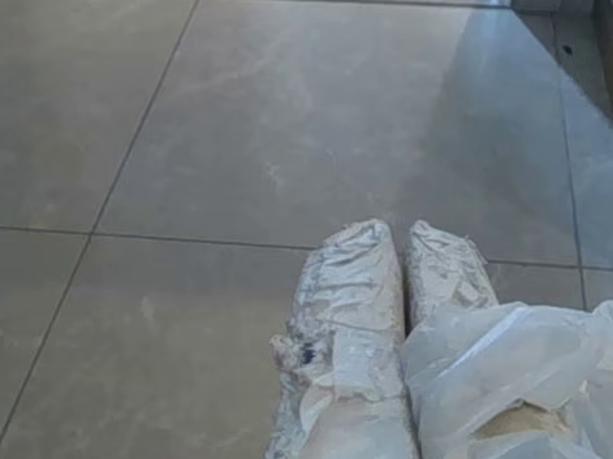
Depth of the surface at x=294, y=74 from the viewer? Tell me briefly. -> It's 1.36 m away.
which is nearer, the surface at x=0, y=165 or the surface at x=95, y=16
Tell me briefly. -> The surface at x=0, y=165 is closer.
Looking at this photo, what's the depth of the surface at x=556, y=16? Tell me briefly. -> 1.47 m.
